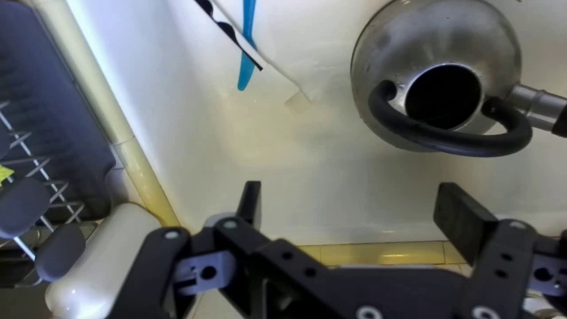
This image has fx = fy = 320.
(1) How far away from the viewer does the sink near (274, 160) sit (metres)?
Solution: Approximately 0.548 m.
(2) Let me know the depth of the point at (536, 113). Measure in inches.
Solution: Around 12.7 in.
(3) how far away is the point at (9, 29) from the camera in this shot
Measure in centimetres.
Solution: I'd say 29.3 cm.
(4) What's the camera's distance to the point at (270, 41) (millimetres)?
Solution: Estimated at 455 mm.
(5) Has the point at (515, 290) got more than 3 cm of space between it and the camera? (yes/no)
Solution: Yes
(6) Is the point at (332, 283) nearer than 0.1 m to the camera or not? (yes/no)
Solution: Yes
